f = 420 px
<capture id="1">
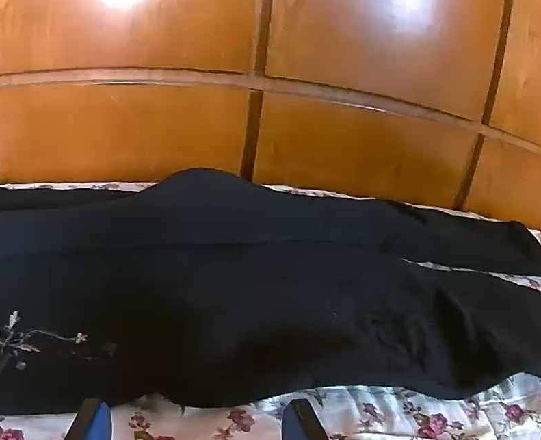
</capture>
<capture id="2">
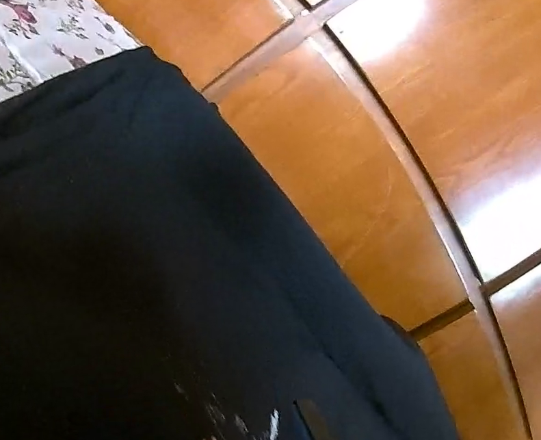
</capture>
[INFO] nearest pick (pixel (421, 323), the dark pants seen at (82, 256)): the dark pants seen at (82, 256)
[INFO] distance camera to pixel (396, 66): 0.43 meters
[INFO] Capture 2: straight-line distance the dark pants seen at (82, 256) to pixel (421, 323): 0.50 meters
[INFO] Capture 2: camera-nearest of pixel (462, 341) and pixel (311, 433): pixel (311, 433)
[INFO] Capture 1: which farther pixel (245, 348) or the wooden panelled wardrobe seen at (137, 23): the wooden panelled wardrobe seen at (137, 23)
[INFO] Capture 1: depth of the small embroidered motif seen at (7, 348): 0.26 meters
